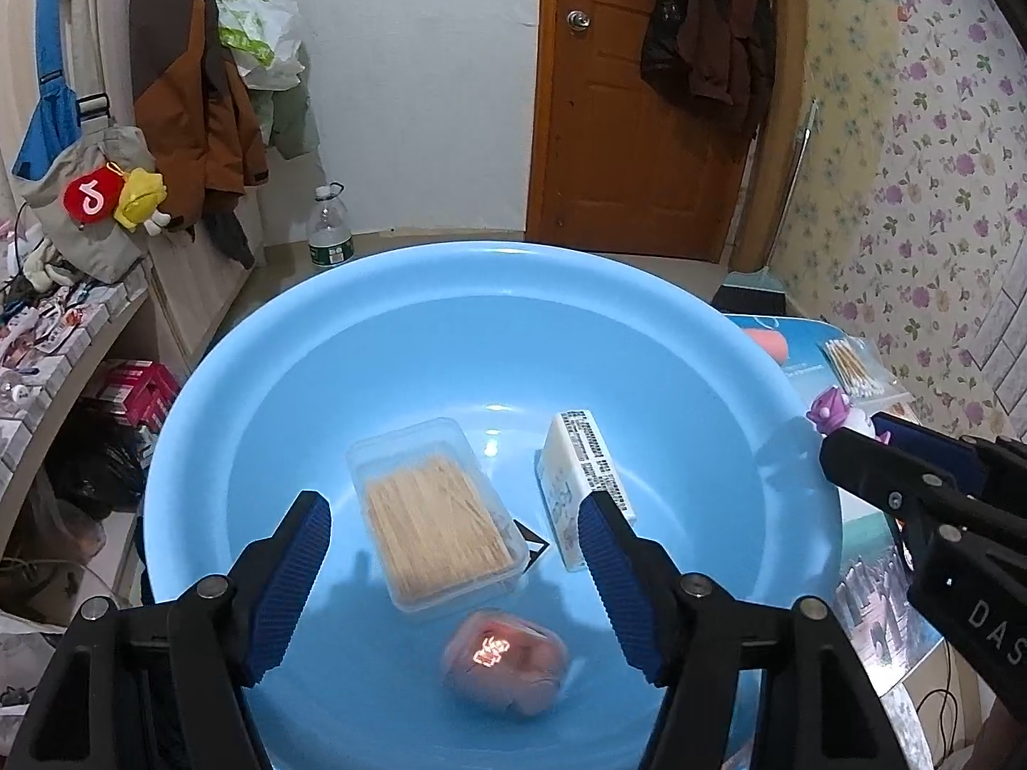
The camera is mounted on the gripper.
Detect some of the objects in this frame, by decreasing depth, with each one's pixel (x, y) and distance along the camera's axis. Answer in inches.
clear plastic bottle: [330, 238]; 54.9 in
pink cylindrical object: [773, 342]; 11.5 in
white small box: [575, 461]; 7.1 in
pink cylindrical object: [499, 661]; 4.9 in

